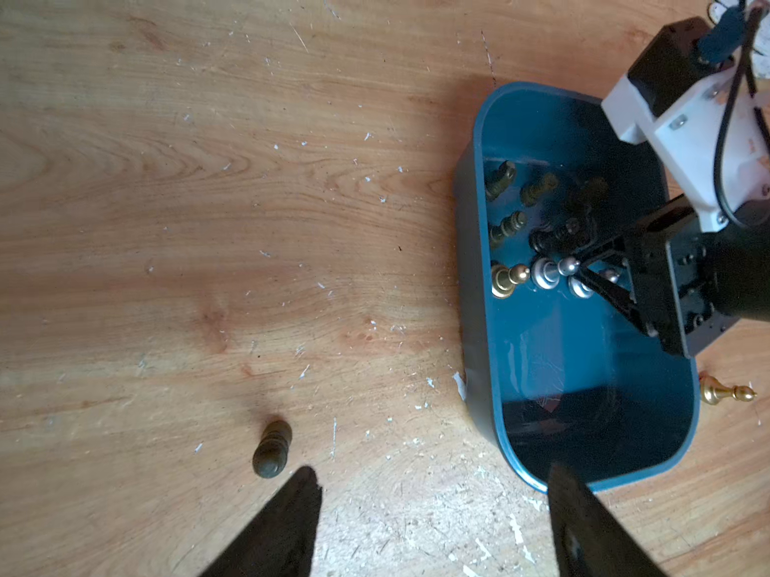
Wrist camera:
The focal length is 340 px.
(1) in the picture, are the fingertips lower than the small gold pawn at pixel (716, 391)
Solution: Yes.
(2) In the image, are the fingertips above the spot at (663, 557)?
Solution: Yes.
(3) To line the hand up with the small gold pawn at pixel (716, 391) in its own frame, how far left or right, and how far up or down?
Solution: Right 0.272 meters, down 0.134 meters.
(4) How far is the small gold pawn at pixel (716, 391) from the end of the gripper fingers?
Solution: Around 0.353 meters.
